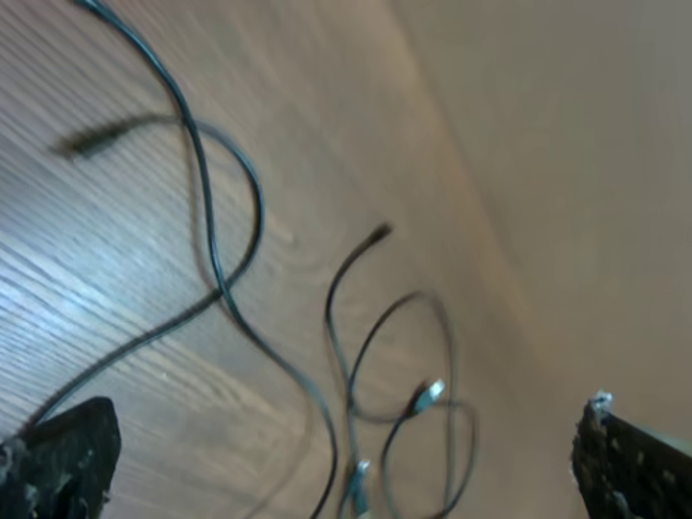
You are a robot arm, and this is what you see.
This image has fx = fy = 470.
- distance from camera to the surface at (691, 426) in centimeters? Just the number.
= 101.1
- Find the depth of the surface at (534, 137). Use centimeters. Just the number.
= 53.2
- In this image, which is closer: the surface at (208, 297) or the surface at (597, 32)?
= surface at (208, 297)
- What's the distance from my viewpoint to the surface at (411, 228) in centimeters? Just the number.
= 50.7
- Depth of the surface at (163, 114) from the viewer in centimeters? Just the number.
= 30.0
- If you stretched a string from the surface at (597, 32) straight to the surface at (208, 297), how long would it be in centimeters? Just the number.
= 39.5
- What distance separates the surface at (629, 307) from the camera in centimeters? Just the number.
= 73.5
